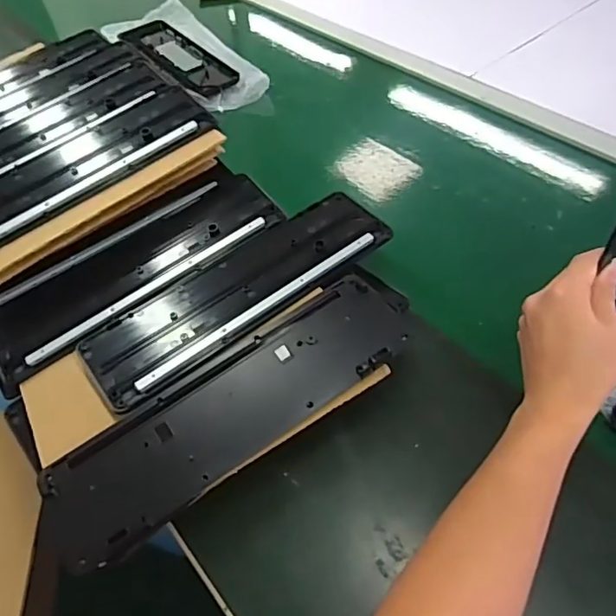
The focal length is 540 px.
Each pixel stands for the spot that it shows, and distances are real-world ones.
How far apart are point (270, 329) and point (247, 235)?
0.470 feet

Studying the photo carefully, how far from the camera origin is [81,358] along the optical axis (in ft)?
1.811

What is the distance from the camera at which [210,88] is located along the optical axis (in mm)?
967

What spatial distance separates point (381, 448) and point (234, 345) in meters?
0.176

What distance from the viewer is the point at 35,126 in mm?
735

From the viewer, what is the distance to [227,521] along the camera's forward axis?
49.5 cm

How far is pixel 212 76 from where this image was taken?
1023 millimetres

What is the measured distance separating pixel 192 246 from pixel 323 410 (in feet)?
0.890

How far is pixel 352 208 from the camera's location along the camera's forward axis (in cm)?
64.8

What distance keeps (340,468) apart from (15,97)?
70.0 cm

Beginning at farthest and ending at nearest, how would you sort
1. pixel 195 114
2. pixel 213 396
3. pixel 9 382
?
pixel 195 114 → pixel 9 382 → pixel 213 396

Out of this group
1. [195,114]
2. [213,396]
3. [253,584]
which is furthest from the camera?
[195,114]

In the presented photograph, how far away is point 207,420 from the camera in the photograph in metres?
0.498

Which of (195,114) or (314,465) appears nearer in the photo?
(314,465)

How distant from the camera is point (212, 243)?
2.106ft

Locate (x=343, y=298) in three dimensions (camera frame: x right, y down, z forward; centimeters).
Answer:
(3.6, -0.9, 55.7)

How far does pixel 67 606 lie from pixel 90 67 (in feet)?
3.375

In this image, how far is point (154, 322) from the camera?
1.870ft

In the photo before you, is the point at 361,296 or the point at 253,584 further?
the point at 361,296

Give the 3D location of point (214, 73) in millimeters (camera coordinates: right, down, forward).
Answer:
(-177, -448, 1032)

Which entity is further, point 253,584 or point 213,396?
point 213,396

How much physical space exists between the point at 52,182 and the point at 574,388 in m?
0.593

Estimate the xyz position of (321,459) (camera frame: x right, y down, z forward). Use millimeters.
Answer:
(13, 145, 517)
